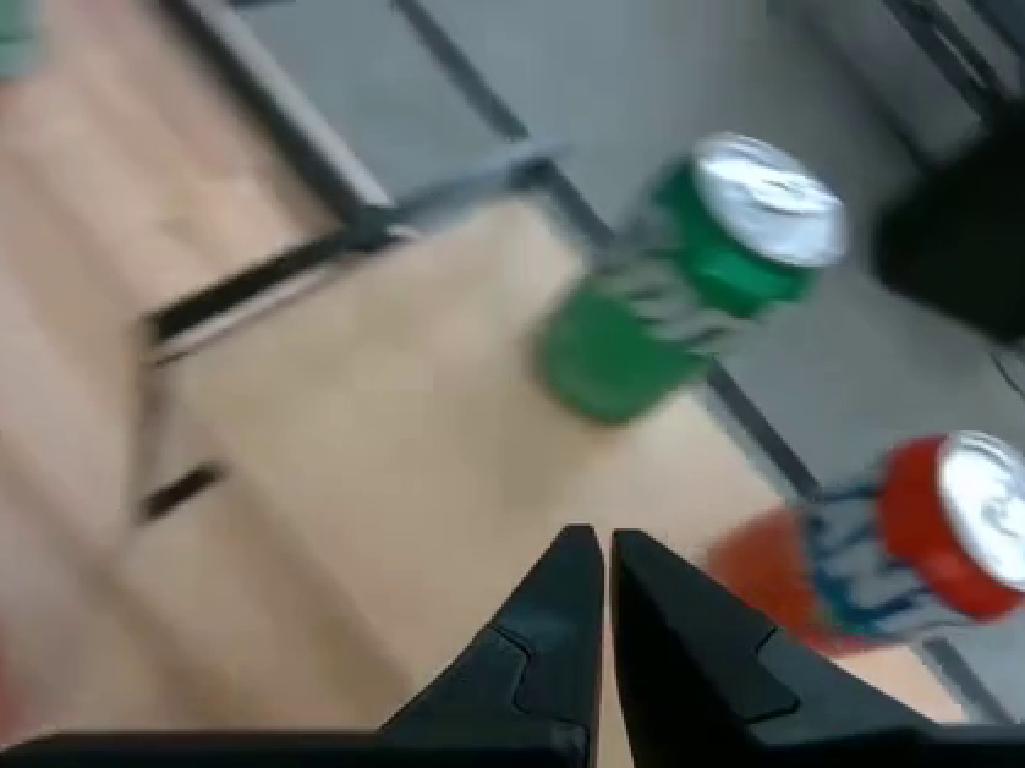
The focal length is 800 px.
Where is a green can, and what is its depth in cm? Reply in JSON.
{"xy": [686, 280], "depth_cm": 26.7}
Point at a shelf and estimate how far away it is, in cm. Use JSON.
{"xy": [380, 419], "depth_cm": 30.7}
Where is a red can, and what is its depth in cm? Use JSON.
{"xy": [918, 551], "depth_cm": 25.0}
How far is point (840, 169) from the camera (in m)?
2.434
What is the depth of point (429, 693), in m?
0.064
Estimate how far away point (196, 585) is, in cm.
38.9
